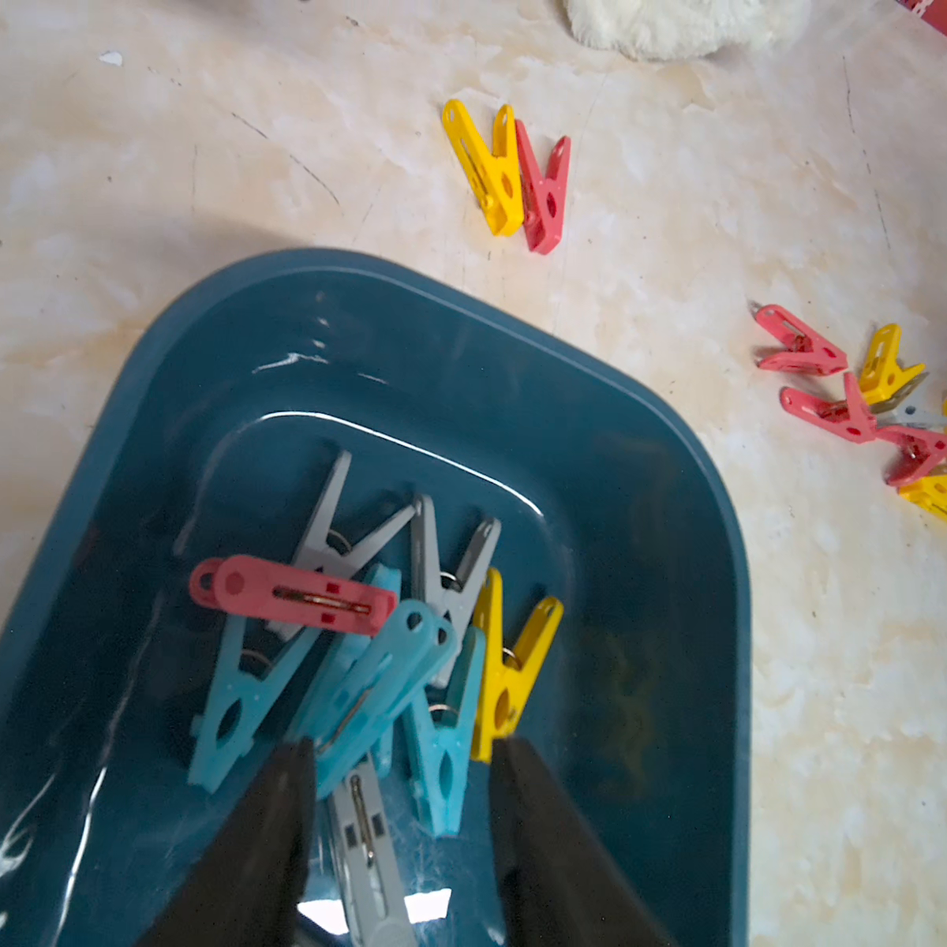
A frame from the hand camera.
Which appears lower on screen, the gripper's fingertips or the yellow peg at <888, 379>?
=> In the 2D image, the gripper's fingertips appear lower than the yellow peg at <888, 379>.
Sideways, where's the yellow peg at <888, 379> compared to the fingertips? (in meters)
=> About 0.269 m right.
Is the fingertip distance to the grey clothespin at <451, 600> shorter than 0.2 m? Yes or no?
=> yes
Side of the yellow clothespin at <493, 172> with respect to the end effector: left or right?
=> Right, as far as I can tell.
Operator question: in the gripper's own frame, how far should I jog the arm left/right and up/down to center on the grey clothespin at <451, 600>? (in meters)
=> Shift 0.017 m right and 0.023 m down.
